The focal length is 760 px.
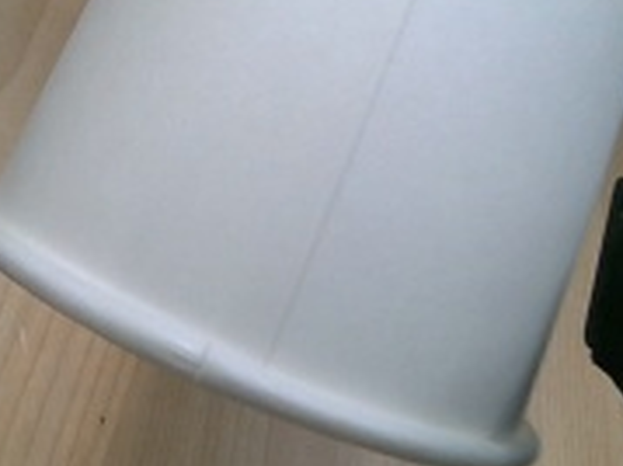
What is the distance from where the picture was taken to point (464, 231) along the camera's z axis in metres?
0.062

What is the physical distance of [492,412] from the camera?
0.072m

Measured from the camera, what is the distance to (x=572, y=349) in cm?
26.9

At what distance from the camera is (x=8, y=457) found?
0.172 metres

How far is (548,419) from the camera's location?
249 millimetres

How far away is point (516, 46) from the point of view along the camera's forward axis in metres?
0.063

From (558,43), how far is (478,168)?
0.014 meters

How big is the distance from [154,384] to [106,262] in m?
0.135

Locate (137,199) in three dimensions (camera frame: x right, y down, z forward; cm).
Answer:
(-1.6, -0.3, 6.7)

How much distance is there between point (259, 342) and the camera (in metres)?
0.058

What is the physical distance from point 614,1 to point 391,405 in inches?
1.66

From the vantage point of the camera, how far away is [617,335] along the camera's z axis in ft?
0.290

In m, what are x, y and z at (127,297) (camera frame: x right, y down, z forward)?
(-0.017, 0.006, 0.068)
